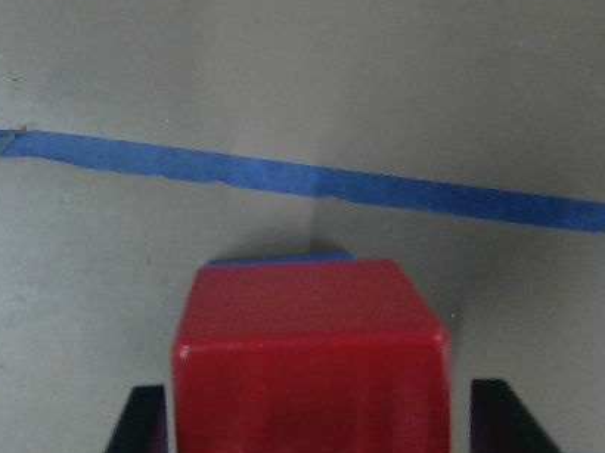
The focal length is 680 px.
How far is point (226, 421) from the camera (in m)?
0.131
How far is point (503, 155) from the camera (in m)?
0.214
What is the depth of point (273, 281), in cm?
17.4
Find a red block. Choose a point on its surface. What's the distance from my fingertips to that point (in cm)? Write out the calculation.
Where the fingertips would meet: pixel (317, 417), depth: about 16.0 cm
Red block: pixel (313, 387), depth: about 13.0 cm
Ahead = object depth - fingertip depth = 13.0 - 16.0 = -3.0 cm
Right of the fingertips: about -0.3 cm
Down from the fingertips: about -1.7 cm
Total distance = sqrt(ahead^2 + right^2 + down^2) = sqrt((-3.0)^2 + (-0.3)^2 + (-1.7)^2) = 3.5 cm
